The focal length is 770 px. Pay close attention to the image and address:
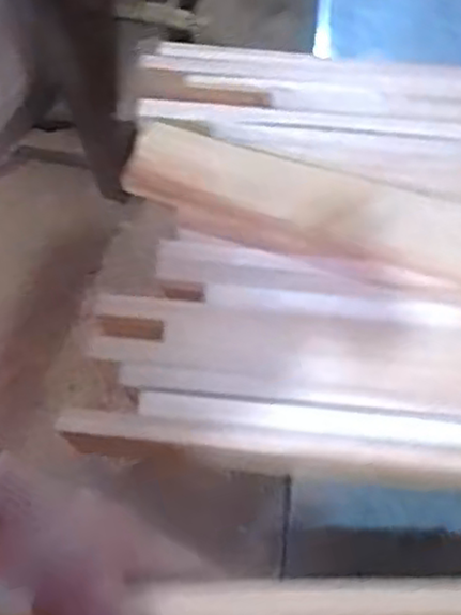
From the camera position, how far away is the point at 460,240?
2.031 feet

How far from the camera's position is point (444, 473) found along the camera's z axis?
57.4 cm

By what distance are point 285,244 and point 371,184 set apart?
0.306ft

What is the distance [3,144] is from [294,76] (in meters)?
1.05

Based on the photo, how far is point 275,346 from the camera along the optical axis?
61.8 cm

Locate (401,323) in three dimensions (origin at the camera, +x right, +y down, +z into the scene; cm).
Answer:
(13.8, 1.3, 61.5)

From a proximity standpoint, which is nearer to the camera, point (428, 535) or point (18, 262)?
point (428, 535)

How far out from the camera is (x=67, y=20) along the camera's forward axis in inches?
52.73

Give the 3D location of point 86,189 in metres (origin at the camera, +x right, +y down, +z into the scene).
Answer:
(-0.307, -0.256, 1.710)

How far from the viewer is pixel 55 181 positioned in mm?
1712

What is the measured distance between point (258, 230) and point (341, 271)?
79 mm

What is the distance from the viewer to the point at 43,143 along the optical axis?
64.83 inches

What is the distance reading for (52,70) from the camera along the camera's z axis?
1476 mm

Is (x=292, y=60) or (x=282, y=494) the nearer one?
(x=282, y=494)

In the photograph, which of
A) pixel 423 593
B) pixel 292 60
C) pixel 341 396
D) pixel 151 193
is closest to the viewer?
pixel 423 593

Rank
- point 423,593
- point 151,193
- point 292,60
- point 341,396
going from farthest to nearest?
1. point 292,60
2. point 151,193
3. point 341,396
4. point 423,593

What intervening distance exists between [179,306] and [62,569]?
0.24 metres

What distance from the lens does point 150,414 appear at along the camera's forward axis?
0.59 metres

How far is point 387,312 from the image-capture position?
2.032 ft

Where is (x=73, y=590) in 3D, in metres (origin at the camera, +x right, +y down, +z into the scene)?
(-0.085, 0.157, 0.453)

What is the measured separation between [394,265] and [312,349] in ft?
0.32

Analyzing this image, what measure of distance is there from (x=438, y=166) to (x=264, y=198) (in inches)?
6.41
